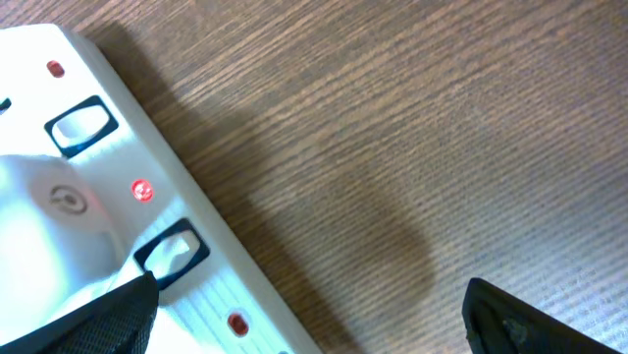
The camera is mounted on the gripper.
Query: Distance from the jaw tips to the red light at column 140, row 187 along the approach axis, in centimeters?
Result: 2.2 cm ahead.
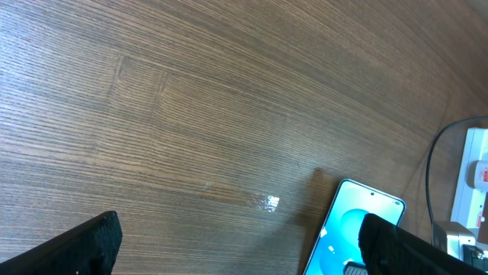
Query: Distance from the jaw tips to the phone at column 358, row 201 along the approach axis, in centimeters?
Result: 16.9 cm ahead.
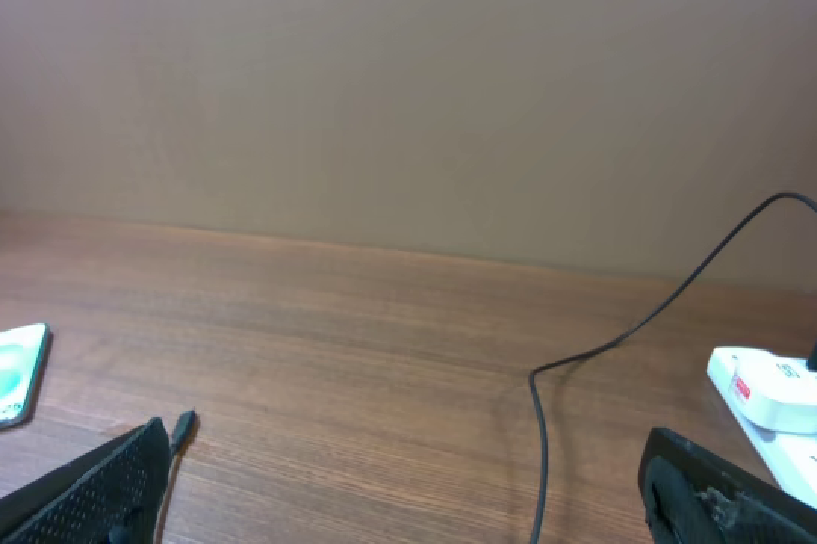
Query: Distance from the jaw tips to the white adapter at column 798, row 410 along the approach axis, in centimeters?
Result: 17.2 cm ahead.
